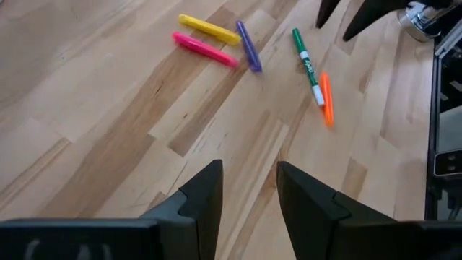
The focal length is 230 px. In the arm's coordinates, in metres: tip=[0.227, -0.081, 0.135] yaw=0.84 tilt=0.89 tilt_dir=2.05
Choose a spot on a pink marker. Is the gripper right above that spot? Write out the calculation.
Pink marker: at (188, 42)
Going straight down, the gripper lands at: (186, 211)
Gap right in the image: about -0.020 m
Gap up in the image: about 0.198 m
Image right, in the arm's axes = (cos(yaw), sin(yaw)) = (cos(0.84), sin(0.84)) = (0.667, 0.745)
Image up, in the arm's axes = (-sin(yaw), cos(yaw)) = (-0.745, 0.667)
Move = gap right * image right + gap up * image up = -0.020 * (0.667, 0.745) + 0.198 * (-0.745, 0.667) = (-0.161, 0.117) m
Goal = tip + move = (0.227, -0.081) + (-0.161, 0.117) = (0.066, 0.036) m
Distance to move = sqrt((-0.161)^2 + 0.117^2) = 0.199 m
Lined up (within 0.02 m)? 0.199 >= 0.02, so no
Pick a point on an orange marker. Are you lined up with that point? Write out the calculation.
Orange marker: at (328, 108)
Going straight down, the gripper lands at: (186, 211)
Gap right in the image: about 0.182 m
Gap up in the image: about 0.146 m
Image right, in the arm's axes = (cos(yaw), sin(yaw)) = (cos(0.84), sin(0.84)) = (0.667, 0.745)
Image up, in the arm's axes = (-sin(yaw), cos(yaw)) = (-0.745, 0.667)
Move = gap right * image right + gap up * image up = 0.182 * (0.667, 0.745) + 0.146 * (-0.745, 0.667) = (0.013, 0.233) m
Goal = tip + move = (0.227, -0.081) + (0.013, 0.233) = (0.240, 0.152) m
Distance to move = sqrt(0.013^2 + 0.233^2) = 0.233 m
Lined up (within 0.02 m)? 0.233 >= 0.02, so no
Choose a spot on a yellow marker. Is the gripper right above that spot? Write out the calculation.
Yellow marker: at (225, 35)
Going straight down, the gripper lands at: (186, 211)
Gap right in the image: about 0.027 m
Gap up in the image: about 0.226 m
Image right, in the arm's axes = (cos(yaw), sin(yaw)) = (cos(0.84), sin(0.84)) = (0.667, 0.745)
Image up, in the arm's axes = (-sin(yaw), cos(yaw)) = (-0.745, 0.667)
Move = gap right * image right + gap up * image up = 0.027 * (0.667, 0.745) + 0.226 * (-0.745, 0.667) = (-0.150, 0.171) m
Goal = tip + move = (0.227, -0.081) + (-0.150, 0.171) = (0.077, 0.090) m
Distance to move = sqrt((-0.150)^2 + 0.171^2) = 0.227 m
Lined up (within 0.02 m)? 0.227 >= 0.02, so no
